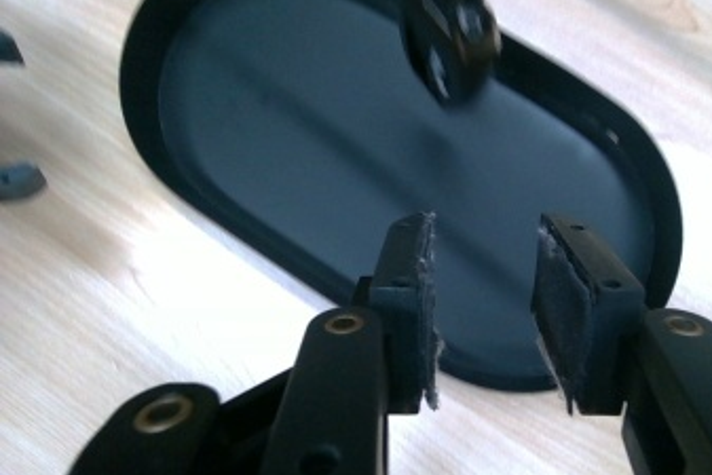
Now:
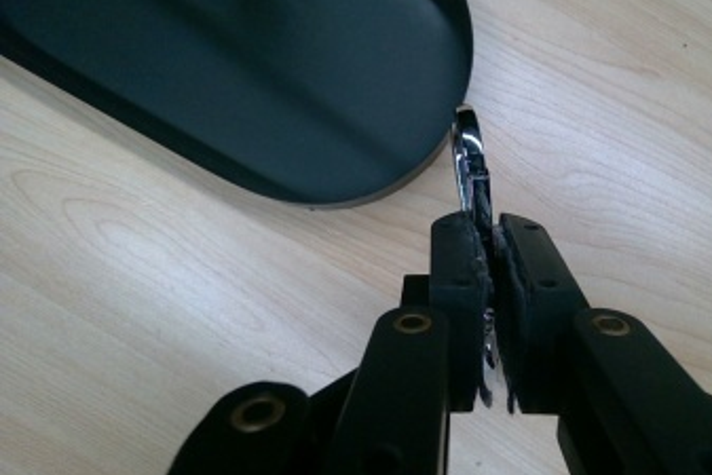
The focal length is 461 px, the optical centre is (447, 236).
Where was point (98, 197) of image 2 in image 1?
[274, 350]
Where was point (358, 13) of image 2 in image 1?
[542, 177]
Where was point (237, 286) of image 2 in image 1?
[407, 452]
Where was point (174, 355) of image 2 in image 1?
out of view
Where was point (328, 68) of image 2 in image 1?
[510, 232]
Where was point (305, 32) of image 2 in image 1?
[488, 194]
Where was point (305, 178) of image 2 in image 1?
[482, 345]
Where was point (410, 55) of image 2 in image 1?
[595, 223]
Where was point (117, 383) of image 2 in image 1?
out of view
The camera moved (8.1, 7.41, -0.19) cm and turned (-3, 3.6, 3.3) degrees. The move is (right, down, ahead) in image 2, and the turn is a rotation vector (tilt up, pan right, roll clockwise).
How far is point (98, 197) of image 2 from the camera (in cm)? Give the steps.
Match in image 1: (274, 350)
Lens distortion: small
Without the rotation = (274, 350) rotated by (3, -3.6, -3.3) degrees = (249, 338)
Disparity in x = 249 - 98 = 151 px
Pixels from centre = 249 - 447 = -198 px
Depth = (focal length × move right - pixels from centre × move ahead) / disparity = (461 × 8.1 - (-198) × (-0.19)) / 151 = (3734.1 - 37.62) / 151 = 3696.48 / 151 = 24.5 cm
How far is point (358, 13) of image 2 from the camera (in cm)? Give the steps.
Match in image 1: (542, 177)
Lens distortion: small
Without the rotation = (542, 177) rotated by (3, -3.6, -3.3) degrees = (509, 149)
Disparity in x = 509 - 358 = 151 px
Pixels from centre = 509 - 447 = 62 px
Depth = (focal length × move right - pixels from centre × move ahead) / disparity = (461 × 8.1 - 62 × (-0.19)) / 151 = (3734.1 - (-11.78)) / 151 = 3745.88 / 151 = 24.8 cm
